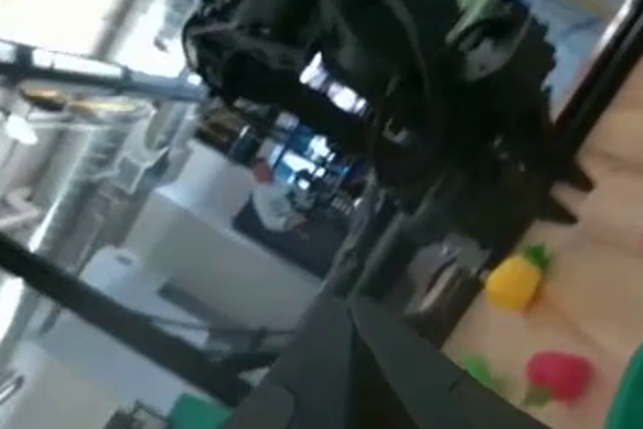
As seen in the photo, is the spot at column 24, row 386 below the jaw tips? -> yes
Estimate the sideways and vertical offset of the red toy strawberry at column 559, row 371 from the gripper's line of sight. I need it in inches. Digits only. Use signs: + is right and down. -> (+7.3, +8.4)
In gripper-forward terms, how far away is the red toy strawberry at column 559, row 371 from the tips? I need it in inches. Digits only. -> 11.2
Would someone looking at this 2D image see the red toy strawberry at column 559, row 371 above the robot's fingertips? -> no
